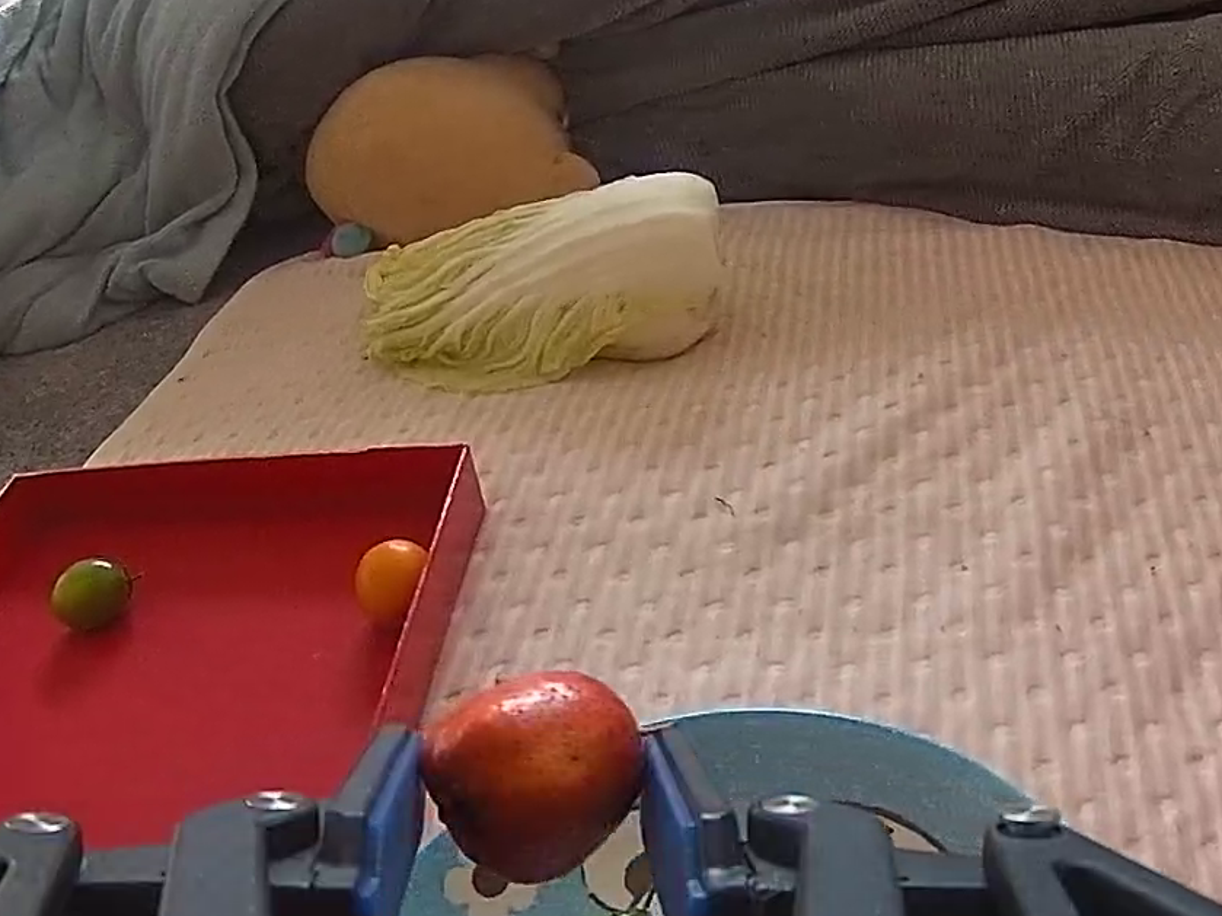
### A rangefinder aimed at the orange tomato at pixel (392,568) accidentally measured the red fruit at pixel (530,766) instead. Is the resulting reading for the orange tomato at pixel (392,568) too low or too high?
Too low

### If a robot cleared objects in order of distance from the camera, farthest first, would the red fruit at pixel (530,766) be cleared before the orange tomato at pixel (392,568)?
No

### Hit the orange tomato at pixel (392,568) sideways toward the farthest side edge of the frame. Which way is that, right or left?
Right

